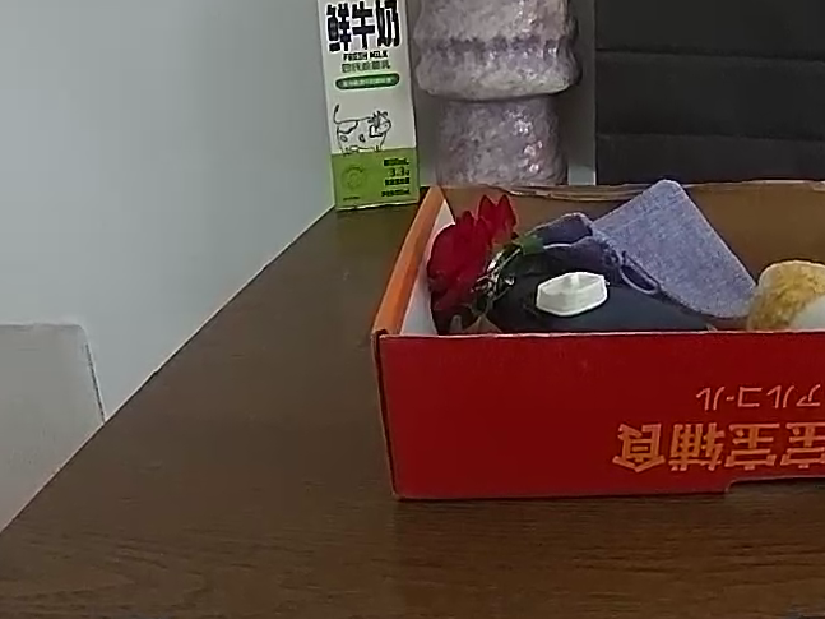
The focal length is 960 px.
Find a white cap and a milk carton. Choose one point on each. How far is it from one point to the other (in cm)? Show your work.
White cap: at (571, 299), depth ≈ 37.8 cm
Milk carton: at (367, 75), depth ≈ 74.8 cm
Offset in the image plane ≈ 25.6 cm
Depth offset = 74.8 − 37.8 = 37.0 cm
Total distance = √(offset in the image plane² + depth offset²) = √(25.6² + 37.0²) = 45.0 cm
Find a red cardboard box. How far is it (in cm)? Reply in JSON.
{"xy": [756, 420], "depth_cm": 34.9}
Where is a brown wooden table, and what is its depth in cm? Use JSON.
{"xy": [489, 599], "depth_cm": 32.4}
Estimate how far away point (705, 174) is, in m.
0.718
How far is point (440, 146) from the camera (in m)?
0.770
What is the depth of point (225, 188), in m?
0.920
